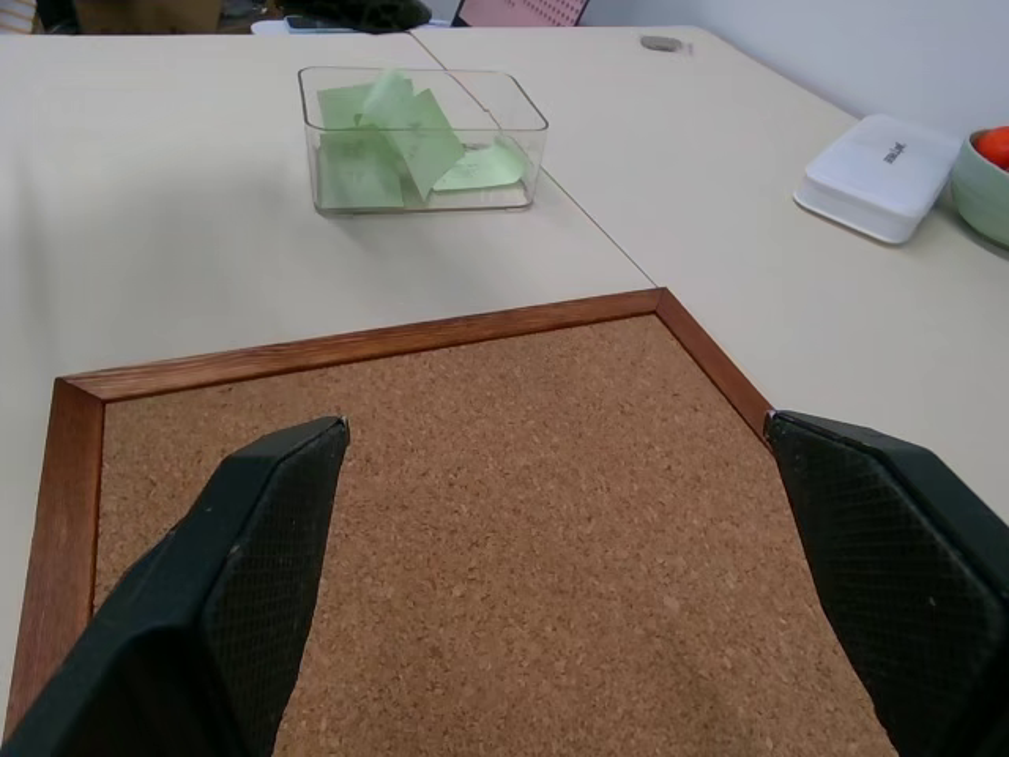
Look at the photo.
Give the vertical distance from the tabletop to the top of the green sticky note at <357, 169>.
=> 3.3 centimetres.
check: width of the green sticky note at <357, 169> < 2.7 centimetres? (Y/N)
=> N.
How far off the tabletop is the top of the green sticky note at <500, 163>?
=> 2.7 centimetres.
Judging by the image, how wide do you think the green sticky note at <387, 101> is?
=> 2.7 centimetres.
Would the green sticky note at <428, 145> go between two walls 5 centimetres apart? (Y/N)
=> Y.
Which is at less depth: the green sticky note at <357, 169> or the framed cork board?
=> The framed cork board.
